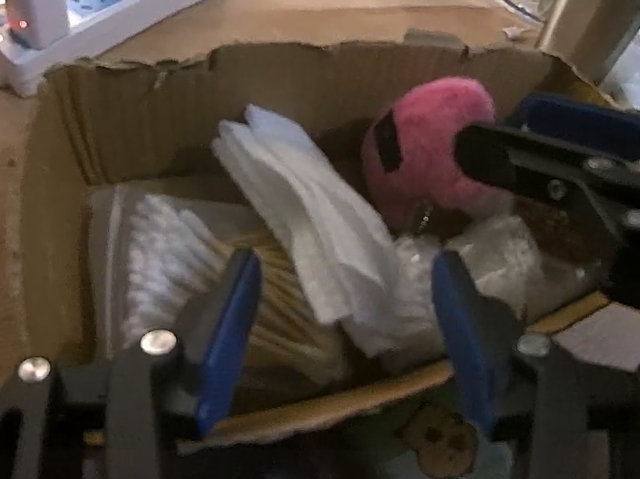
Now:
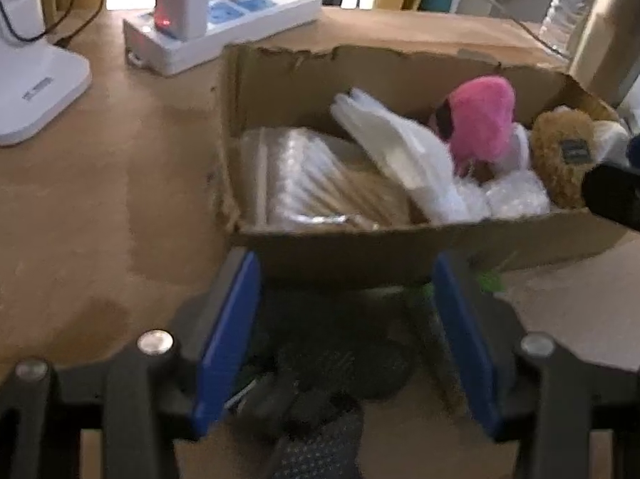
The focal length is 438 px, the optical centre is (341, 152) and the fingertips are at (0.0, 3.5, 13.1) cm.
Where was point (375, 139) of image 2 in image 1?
[273, 201]
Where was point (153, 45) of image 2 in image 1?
[4, 60]
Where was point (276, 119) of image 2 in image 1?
[142, 163]
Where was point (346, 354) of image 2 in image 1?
out of view
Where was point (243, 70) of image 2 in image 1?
[80, 101]
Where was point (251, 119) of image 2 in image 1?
[111, 163]
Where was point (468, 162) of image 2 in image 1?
[423, 206]
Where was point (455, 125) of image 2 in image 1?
[403, 154]
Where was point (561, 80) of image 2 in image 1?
[548, 63]
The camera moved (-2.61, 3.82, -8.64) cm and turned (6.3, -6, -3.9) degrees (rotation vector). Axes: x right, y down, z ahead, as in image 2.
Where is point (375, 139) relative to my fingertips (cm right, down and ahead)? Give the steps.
In image 1: (273, 201)
Lens distortion: small
With the camera's turn undone = (273, 201) rotated by (-6.3, 6, 3.9) degrees = (314, 246)
Shift in y = 246 - 139 = 107 px
Pixels from centre = 246 - 152 = 94 px
Depth = (focal length × move down - pixels from centre × move ahead) / shift = (438 × 3.82 - 94 × (-8.64)) / 107 = (1673.16 - (-812.16)) / 107 = 2485.32 / 107 = 23.2 cm
Right of the camera = (x - centre x) × depth / focal length = (375 - 341) × 23.2 / 438 = 1.8 cm
Down from the camera = (y - centre y) × depth / focal length = (139 - 152) × 23.2 / 438 = -0.7 cm
Offset = (right, down, depth) - fingertips = (1.8, -0.7, 23.2) - (0.0, 3.5, 13.1) = (1.8, -4.2, 10.1) cm
Between the fingers? no
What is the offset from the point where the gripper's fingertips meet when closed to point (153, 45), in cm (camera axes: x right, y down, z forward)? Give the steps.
In image 1: (4, 60)
Lens distortion: too large to triangulate
Depth ≈ 30.4 cm
Right of the camera ≈ -14.3 cm
Down from the camera ≈ -8.1 cm
Offset = (right, down, depth) - fingertips = (-14.3, -8.1, 30.4) - (0.0, 3.5, 13.1) = (-14.3, -11.6, 17.3) cm
Between the fingers? no
